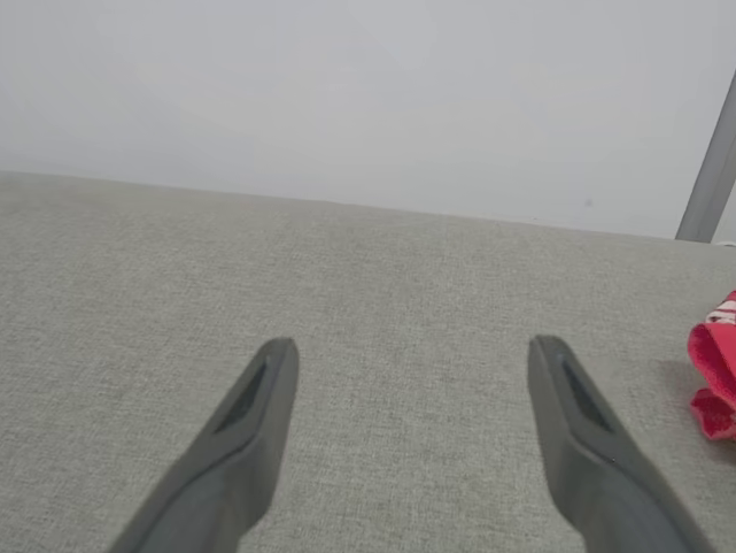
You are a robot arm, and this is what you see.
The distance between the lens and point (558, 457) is 8.4 cm.
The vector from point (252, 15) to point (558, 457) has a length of 56.4 cm.
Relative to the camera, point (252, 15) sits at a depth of 55.1 cm.
